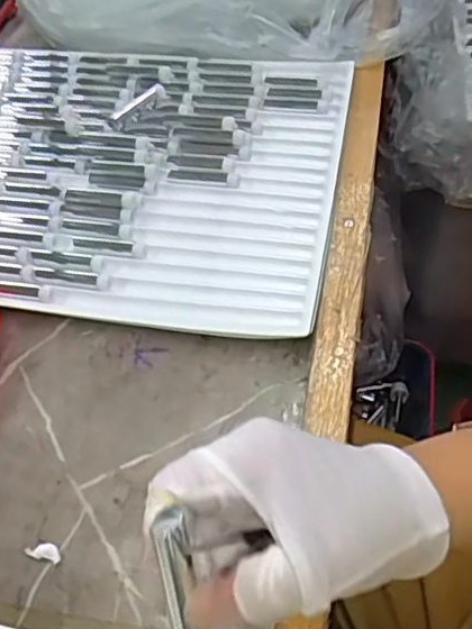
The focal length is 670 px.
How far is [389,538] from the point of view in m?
0.259

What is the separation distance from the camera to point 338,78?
25.10 inches

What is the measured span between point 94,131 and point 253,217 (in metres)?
0.182

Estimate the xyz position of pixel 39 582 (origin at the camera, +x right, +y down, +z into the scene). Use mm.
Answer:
(-120, 163, 416)

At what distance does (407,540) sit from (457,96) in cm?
58.7

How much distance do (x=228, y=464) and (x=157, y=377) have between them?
23.2 cm

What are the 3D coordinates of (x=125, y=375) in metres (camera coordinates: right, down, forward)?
(-0.082, 0.044, 0.492)

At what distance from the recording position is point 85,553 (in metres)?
0.424

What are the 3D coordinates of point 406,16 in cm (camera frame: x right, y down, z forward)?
(16.9, -29.7, 65.7)

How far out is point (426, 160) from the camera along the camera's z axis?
2.619ft

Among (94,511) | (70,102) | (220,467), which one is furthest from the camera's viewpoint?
(70,102)

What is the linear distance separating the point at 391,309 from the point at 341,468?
0.603 m

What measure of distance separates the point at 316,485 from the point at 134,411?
0.238 metres

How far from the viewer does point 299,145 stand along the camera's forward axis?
1.954ft

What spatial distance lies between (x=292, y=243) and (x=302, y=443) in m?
0.273

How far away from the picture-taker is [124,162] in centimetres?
57.5

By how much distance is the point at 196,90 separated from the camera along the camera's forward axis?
64.0 centimetres

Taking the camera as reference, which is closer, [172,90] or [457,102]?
[172,90]

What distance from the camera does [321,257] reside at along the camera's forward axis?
20.32 inches

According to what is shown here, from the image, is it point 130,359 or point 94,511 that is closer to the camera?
point 94,511

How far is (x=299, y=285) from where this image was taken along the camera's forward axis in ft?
1.649

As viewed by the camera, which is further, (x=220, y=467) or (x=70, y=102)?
(x=70, y=102)

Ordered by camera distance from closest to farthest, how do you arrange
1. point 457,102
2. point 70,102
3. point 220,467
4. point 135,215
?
point 220,467, point 135,215, point 70,102, point 457,102
